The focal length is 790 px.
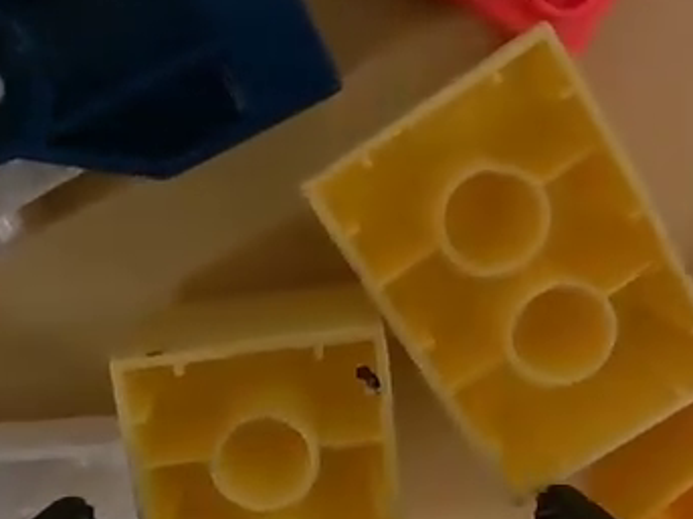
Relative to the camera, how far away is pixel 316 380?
96 mm

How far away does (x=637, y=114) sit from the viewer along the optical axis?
11.1 cm

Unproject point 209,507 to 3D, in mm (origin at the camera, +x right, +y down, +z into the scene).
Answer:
(-17, 31, 99)

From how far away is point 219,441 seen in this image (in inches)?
3.70

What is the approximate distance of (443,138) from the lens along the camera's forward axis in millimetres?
90

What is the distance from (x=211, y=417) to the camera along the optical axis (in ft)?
0.31

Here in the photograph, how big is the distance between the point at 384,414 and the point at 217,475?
0.070 ft

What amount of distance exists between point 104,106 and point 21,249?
0.144ft

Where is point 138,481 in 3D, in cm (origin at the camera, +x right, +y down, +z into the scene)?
(-2.5, 2.7, 9.5)

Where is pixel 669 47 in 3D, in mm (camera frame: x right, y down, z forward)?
(44, -29, 109)

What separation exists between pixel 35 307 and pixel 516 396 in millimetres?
67

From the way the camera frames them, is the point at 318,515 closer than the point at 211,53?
No

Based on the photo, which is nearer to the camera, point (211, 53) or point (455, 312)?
point (211, 53)

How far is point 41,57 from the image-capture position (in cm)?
7.3

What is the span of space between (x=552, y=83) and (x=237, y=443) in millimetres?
56

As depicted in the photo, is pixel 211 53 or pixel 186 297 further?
pixel 186 297

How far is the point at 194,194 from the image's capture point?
109 mm

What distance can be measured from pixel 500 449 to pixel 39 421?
0.07m

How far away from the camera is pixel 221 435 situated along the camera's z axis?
94 mm

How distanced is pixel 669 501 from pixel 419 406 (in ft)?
0.12

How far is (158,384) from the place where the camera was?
9.5 centimetres
